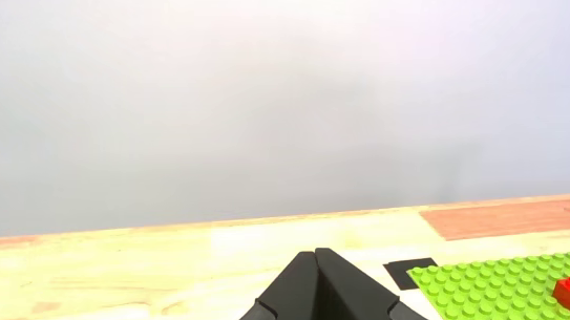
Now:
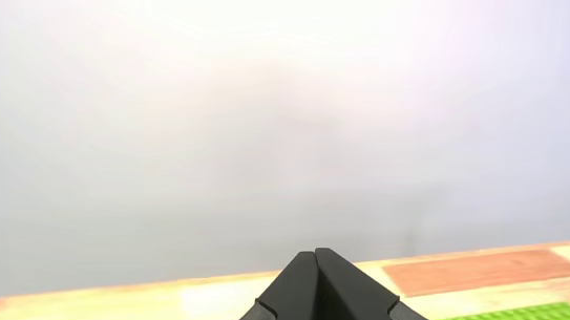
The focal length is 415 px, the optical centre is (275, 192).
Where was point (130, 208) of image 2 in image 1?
[160, 163]
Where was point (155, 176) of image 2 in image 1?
[185, 130]
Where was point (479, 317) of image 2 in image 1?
[525, 260]
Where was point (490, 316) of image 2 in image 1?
[538, 259]
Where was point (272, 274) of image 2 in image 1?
[303, 217]
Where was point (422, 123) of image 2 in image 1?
[462, 74]
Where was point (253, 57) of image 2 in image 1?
[283, 3]
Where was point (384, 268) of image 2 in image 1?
[422, 213]
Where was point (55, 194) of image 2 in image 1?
[86, 148]
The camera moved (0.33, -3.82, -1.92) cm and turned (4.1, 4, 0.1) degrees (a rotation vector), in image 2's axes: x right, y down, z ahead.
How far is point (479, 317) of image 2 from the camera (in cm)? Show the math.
Same point in image 1: (525, 260)
Lens distortion: small
Without the rotation = (525, 260) rotated by (-4.1, -4, -0.1) degrees = (490, 287)
Shift in y = 287 - 317 = -30 px
Pixels from centre = 287 - 192 = 95 px
Depth = (focal length * move down - pixels from centre * move ahead) / shift = (415 * (-3.82) - 95 * (-1.92)) / (-30) = (-1585.3 - (-182.4)) / (-30) = -1402.9 / (-30) = 46.8 cm
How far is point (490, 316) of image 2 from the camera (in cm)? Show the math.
Same point in image 1: (538, 259)
Lens distortion: small
Without the rotation = (538, 259) rotated by (-4.1, -4, -0.1) degrees = (502, 286)
Shift in y = 286 - 316 = -30 px
Pixels from centre = 286 - 192 = 94 px
Depth = (focal length * move down - pixels from centre * move ahead) / shift = (415 * (-3.82) - 94 * (-1.92)) / (-30) = (-1585.3 - (-180.48)) / (-30) = -1404.82 / (-30) = 46.8 cm
